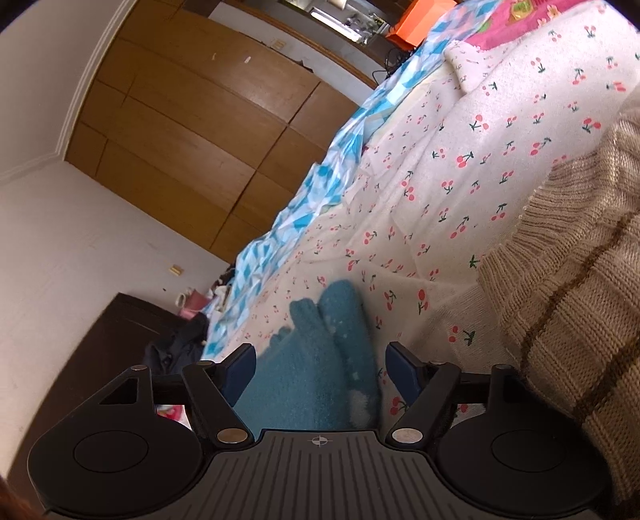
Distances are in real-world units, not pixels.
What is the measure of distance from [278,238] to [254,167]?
5.033 ft

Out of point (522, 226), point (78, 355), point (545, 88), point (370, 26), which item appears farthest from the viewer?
point (370, 26)

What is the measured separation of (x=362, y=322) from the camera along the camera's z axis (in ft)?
0.706

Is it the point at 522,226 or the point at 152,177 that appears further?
the point at 152,177

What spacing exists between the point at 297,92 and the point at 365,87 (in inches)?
26.74

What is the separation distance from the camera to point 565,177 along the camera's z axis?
7.4cm

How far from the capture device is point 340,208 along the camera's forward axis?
476mm

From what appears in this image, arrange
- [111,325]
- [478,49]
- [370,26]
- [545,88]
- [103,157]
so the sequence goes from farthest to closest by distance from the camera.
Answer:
[370,26] → [103,157] → [111,325] → [478,49] → [545,88]

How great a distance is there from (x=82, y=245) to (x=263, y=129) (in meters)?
1.493

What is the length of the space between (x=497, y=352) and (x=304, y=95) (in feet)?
6.943

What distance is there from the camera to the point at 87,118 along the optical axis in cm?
168.9

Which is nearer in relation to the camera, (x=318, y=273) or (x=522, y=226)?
(x=522, y=226)

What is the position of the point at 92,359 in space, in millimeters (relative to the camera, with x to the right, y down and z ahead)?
(-1076, 385, 1063)

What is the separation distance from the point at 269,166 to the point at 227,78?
0.746m

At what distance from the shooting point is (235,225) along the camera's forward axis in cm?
226.3

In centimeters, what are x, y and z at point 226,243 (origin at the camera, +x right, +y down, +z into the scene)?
(-77.7, -27.2, 234.6)

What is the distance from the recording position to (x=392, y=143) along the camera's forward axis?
1.272 ft

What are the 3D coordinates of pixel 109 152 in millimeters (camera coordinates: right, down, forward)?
(-1770, -1046, 1876)

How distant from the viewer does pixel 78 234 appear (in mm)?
1541

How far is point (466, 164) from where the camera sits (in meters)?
0.208

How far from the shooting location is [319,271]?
13.20 inches

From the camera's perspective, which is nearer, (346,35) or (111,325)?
(111,325)

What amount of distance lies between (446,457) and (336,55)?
9.033ft
